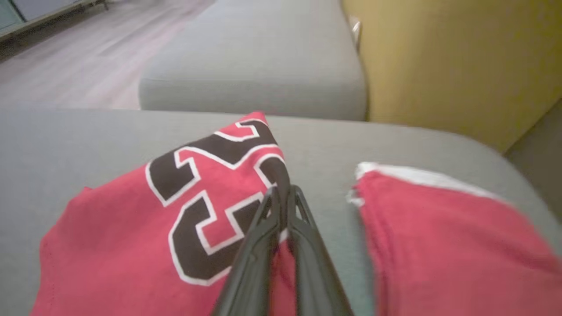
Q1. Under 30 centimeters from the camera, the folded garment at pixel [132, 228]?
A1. Yes

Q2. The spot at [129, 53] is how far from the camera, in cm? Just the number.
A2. 141.3

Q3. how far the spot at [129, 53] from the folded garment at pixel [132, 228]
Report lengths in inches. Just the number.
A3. 71.1

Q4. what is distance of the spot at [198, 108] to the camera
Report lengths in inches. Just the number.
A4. 19.4

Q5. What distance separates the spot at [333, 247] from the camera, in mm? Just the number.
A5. 186

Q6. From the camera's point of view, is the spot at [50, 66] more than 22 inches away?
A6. Yes

